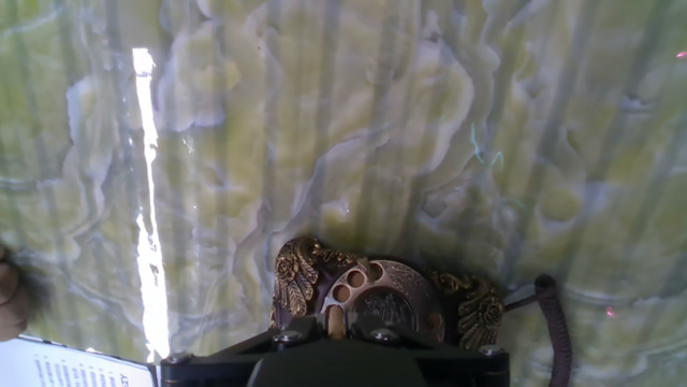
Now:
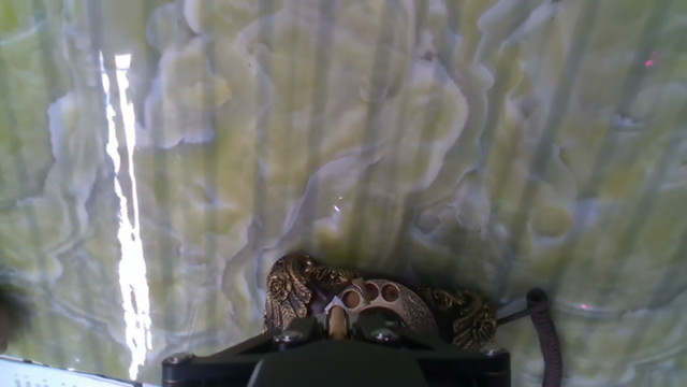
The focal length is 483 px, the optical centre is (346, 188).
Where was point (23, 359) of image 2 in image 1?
[42, 339]
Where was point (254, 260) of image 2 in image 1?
[264, 243]
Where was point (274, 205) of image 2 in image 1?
[282, 188]
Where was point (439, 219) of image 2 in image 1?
[446, 203]
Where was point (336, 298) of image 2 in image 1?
[341, 278]
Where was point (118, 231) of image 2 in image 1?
[133, 214]
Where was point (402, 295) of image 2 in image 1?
[407, 276]
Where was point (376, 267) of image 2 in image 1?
[383, 251]
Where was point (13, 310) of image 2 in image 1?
[33, 290]
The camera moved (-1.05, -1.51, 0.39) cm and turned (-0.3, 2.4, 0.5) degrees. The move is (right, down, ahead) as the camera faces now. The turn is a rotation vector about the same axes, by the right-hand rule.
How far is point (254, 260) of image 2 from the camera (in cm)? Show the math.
Same point in image 1: (264, 243)
Lens distortion: small
Without the rotation = (264, 243) rotated by (0.3, -2.4, -0.5) degrees = (244, 242)
Disparity in y = 242 − 260 = -18 px
Pixels from centre = 242 − 188 = 54 px
Depth = (focal length × move down − pixels from centre × move ahead) ÷ disparity = (483 × (-1.51) − 54 × 0.39) ÷ (-18) = (-729.33 − 21.06) ÷ (-18) = -750.39 ÷ (-18) = 41.7 cm
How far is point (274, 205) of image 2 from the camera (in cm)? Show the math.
Same point in image 1: (282, 188)
Lens distortion: small
Without the rotation = (282, 188) rotated by (0.3, -2.4, -0.5) degrees = (261, 186)
Disparity in y = 186 − 205 = -19 px
Pixels from centre = 186 − 188 = -2 px
Depth = (focal length × move down − pixels from centre × move ahead) ÷ disparity = (483 × (-1.51) − (-2) × 0.39) ÷ (-19) = (-729.33 − (-0.78)) ÷ (-19) = -728.55 ÷ (-19) = 38.3 cm
